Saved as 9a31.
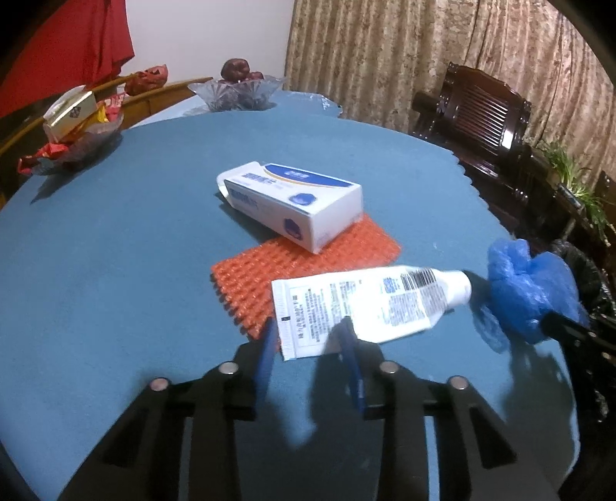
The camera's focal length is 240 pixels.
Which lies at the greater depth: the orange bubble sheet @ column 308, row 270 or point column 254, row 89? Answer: It's point column 254, row 89.
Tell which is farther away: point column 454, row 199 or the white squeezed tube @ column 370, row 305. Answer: Point column 454, row 199 is farther.
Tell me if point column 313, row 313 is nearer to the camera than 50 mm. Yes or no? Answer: No
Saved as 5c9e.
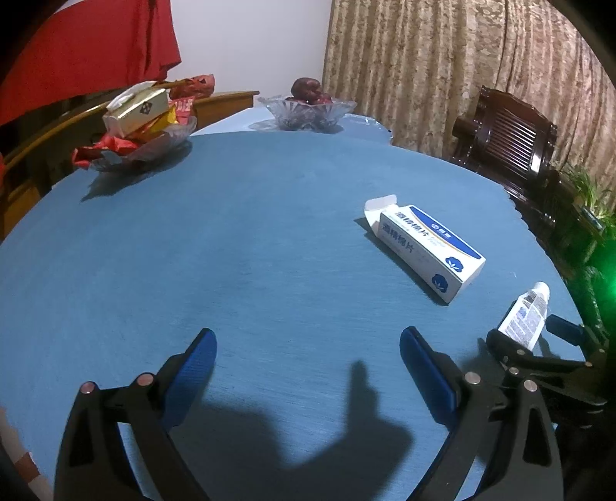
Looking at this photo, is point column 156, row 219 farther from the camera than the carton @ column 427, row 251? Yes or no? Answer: Yes
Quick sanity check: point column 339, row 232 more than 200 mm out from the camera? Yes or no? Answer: Yes
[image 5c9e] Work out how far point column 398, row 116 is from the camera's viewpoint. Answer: That's 1702 mm.
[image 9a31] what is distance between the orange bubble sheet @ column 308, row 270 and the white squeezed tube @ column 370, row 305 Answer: It comes to 44 mm.
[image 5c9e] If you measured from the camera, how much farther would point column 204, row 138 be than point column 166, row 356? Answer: 325 mm more distance.
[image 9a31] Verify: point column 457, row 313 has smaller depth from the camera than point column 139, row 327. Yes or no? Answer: No
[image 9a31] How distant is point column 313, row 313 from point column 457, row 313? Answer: Approximately 113 mm.
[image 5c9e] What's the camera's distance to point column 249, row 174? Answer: Estimated at 325 mm.
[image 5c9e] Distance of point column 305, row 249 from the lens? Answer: Roughly 216 mm from the viewpoint.
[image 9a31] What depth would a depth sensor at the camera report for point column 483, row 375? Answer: It's 116 mm away.
